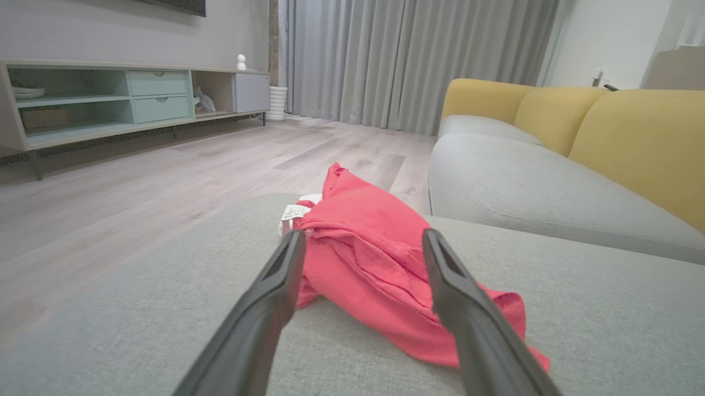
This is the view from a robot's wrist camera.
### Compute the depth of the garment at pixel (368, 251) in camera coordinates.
Roughly 23.4 cm from the viewpoint.

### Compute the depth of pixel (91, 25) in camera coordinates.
Roughly 168.4 cm from the viewpoint.

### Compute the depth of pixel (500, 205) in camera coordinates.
Roughly 64.2 cm from the viewpoint.

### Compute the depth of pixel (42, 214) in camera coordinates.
Roughly 107.0 cm from the viewpoint.

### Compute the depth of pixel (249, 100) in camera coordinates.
Roughly 264.7 cm from the viewpoint.

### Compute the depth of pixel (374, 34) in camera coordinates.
Roughly 345.1 cm from the viewpoint.

